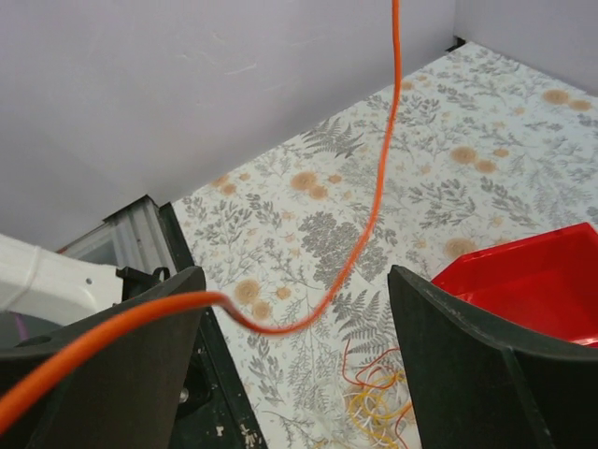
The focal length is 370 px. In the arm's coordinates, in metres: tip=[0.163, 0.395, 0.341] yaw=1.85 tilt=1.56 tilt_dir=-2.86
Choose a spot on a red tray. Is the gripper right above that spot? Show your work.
Red tray: at (534, 281)
Spot straight below the gripper: (371, 431)
Gap right in the image ≈ 0.216 m
Gap up in the image ≈ 0.152 m
Image right, in the arm's axes = (cos(yaw), sin(yaw)) = (cos(1.85), sin(1.85)) = (-0.276, 0.961)
Image up, in the arm's axes = (-sin(yaw), cos(yaw)) = (-0.961, -0.276)
Move = gap right × image right + gap up × image up = 0.216 × (-0.276, 0.961) + 0.152 × (-0.961, -0.276) = (-0.206, 0.166) m
New position = tip + move = (0.163, 0.395) + (-0.206, 0.166) = (-0.043, 0.561) m
Distance to move = √((-0.206)² + 0.166²) = 0.265 m
Lined up (within 0.02 m)? 0.265 ≥ 0.02, so no
